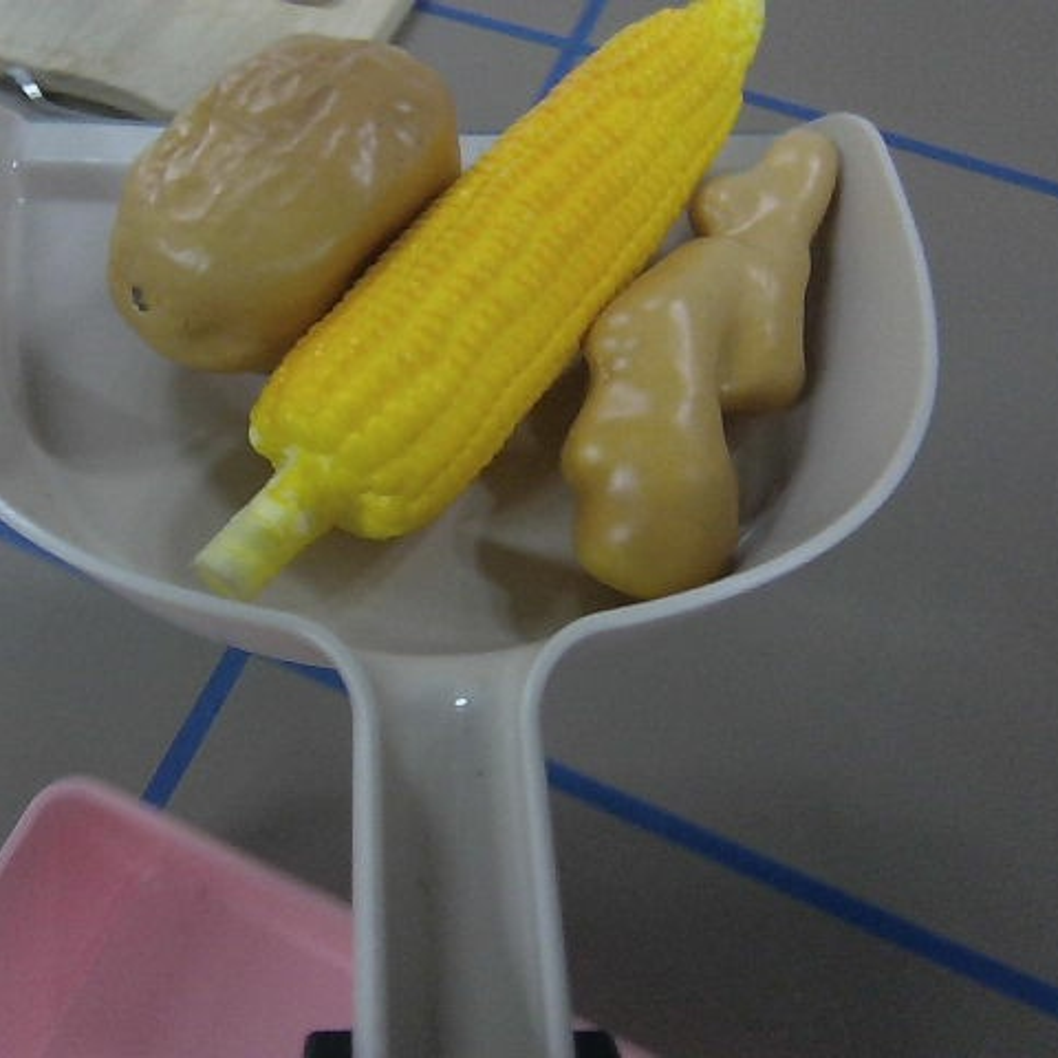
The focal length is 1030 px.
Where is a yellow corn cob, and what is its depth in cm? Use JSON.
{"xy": [393, 402], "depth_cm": 19.0}
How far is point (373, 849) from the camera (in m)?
0.136
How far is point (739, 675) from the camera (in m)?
0.392
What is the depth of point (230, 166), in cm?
19.7
